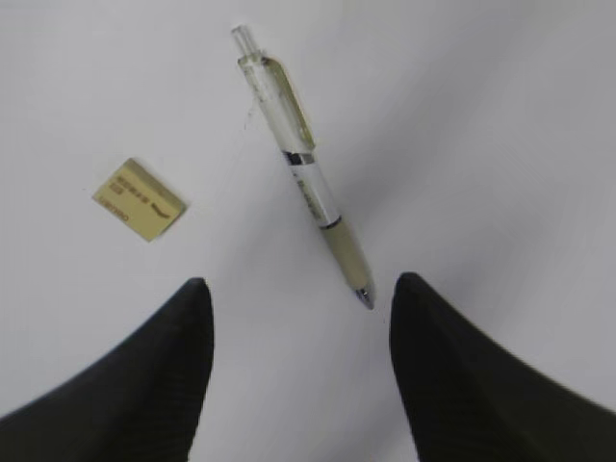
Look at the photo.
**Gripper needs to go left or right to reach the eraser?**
It's left for the eraser.

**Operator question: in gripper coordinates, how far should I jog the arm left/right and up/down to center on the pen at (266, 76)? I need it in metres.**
Move 0.01 meters left and 0.04 meters up.

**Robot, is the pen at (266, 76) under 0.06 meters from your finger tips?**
nope

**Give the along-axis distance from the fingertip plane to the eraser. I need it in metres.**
Close to 0.09 meters.

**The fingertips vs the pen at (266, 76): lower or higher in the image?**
The fingertips are lower in the image.

